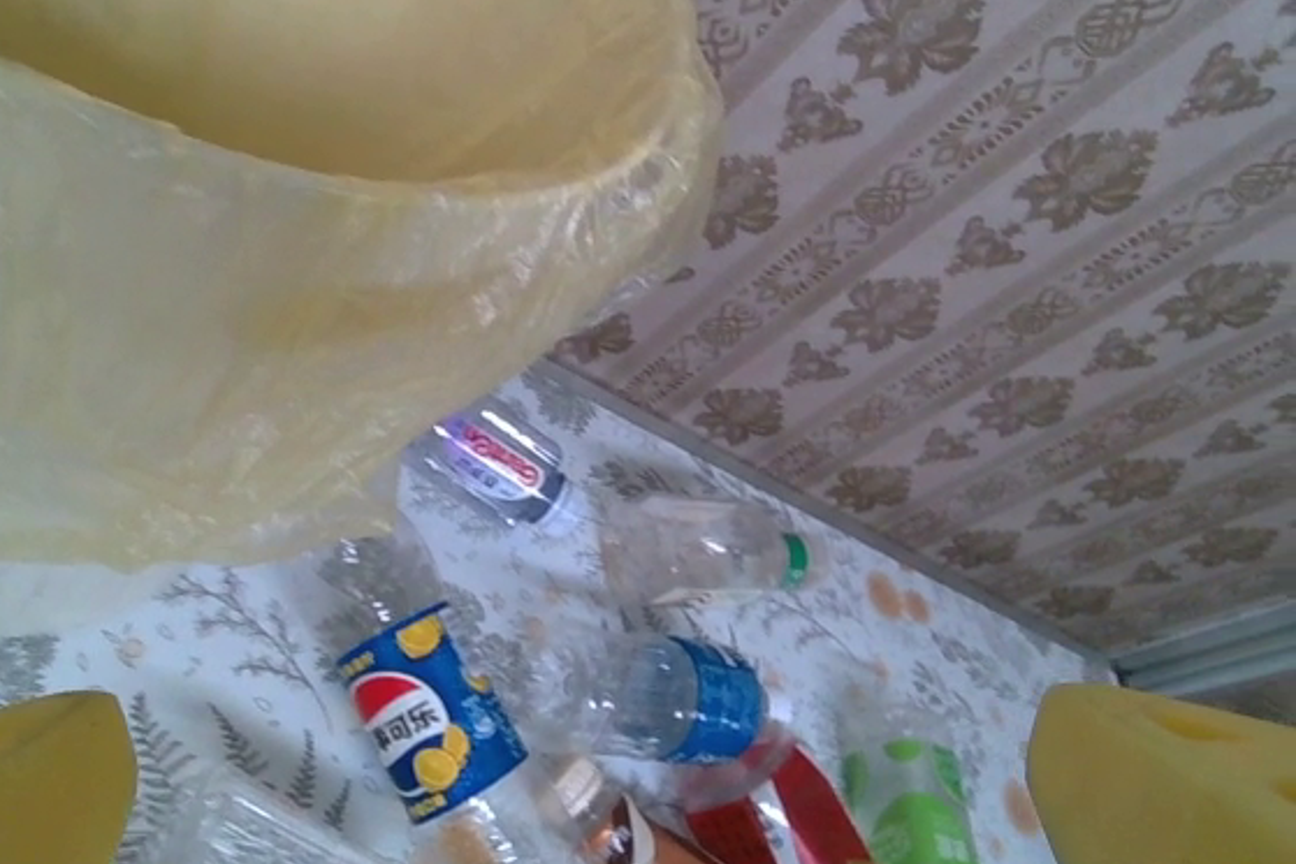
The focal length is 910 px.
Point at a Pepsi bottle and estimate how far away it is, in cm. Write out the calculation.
Pixel: (411, 712)
Edges: (384, 762), (504, 714)
Span in pixels = √((504 − 384)² + (762 − 714)²) = 129 px
Real span ≈ 5.3 cm
Distance = focal length × real span ÷ span in pixels = 910 × 5.3 ÷ 129 = 37.4 cm
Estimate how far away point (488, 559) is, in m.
0.498
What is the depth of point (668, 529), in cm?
52.3
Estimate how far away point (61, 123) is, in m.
0.119
